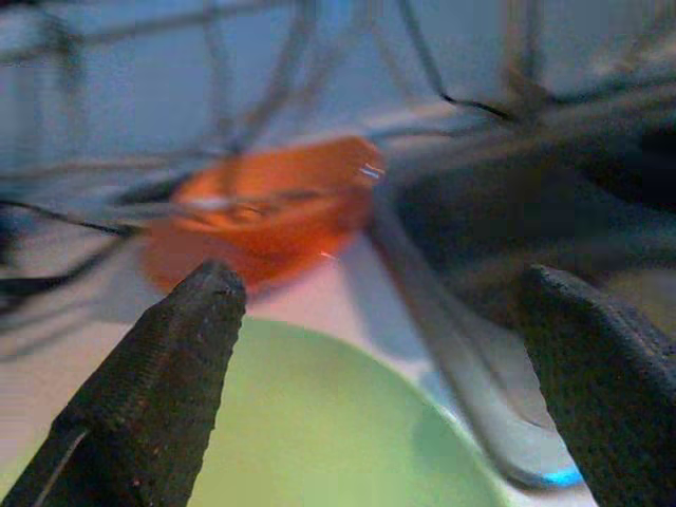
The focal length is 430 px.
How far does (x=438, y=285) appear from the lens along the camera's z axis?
12.04 inches

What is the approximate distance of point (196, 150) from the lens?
525 millimetres

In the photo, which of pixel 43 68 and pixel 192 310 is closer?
pixel 192 310

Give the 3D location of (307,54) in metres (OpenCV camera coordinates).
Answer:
(-0.038, -0.229, 0.492)

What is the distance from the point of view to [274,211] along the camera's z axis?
370mm

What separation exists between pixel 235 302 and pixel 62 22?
50.5 cm

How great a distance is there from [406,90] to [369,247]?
27.1 cm

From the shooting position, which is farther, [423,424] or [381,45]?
[381,45]

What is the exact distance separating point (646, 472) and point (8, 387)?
368 mm

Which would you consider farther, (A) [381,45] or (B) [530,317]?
(A) [381,45]

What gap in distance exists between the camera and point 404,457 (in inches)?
7.24

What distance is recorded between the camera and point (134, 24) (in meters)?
0.454

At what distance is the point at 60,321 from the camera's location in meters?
0.354

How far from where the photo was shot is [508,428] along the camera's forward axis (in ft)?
0.622

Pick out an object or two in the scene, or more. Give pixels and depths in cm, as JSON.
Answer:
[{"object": "orange bowl", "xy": [265, 206], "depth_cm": 37.7}]

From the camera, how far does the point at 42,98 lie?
47.8 centimetres

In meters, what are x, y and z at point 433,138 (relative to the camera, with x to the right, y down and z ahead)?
(0.122, -0.151, 0.565)

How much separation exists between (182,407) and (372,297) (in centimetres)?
23.8
